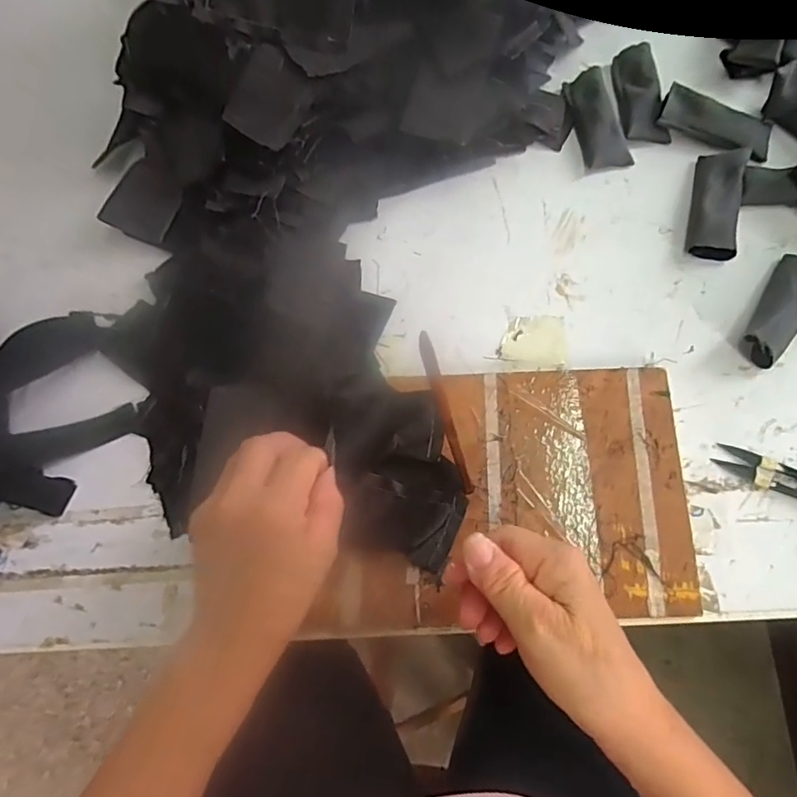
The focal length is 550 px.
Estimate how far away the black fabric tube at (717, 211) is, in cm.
46.1
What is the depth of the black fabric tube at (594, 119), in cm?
49.7
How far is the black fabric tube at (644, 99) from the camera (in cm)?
50.4
